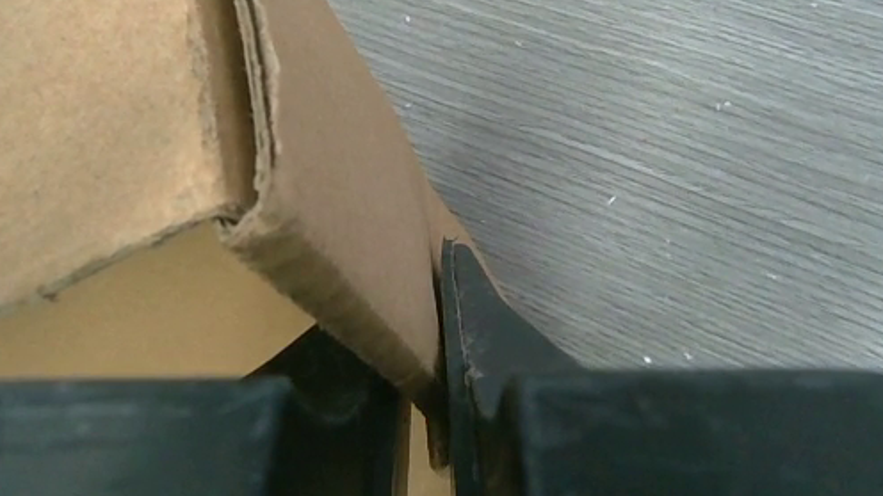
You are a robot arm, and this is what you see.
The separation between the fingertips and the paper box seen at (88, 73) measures 96 mm.
